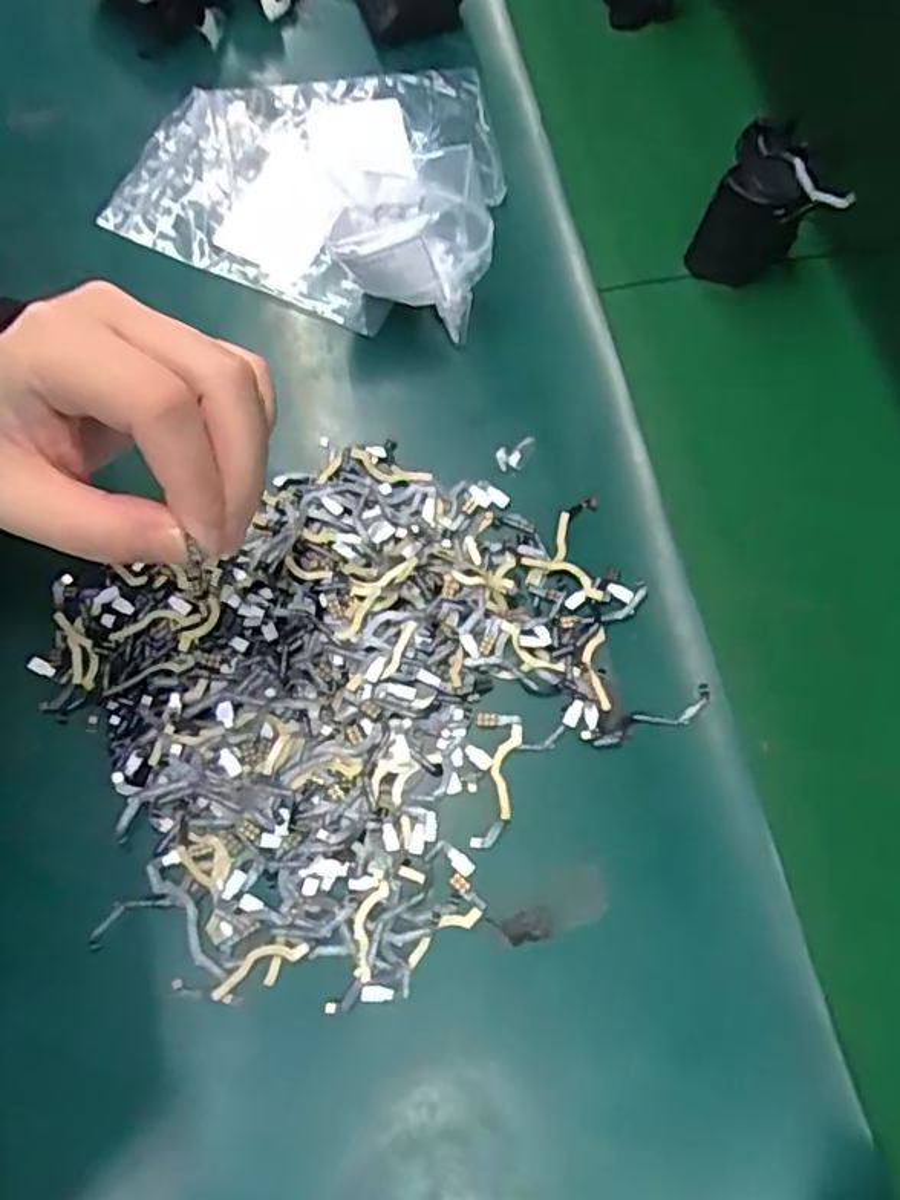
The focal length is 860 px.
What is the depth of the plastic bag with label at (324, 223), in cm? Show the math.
Opposite edges: (104, 205), (500, 205)
Physical span ≈ 19.4 cm
Span in the image = 500 − 104 = 396 px
Distance from the camera = focal length × physical span ÷ span in the image = 860 × 19.4 ÷ 396 = 42.1 cm
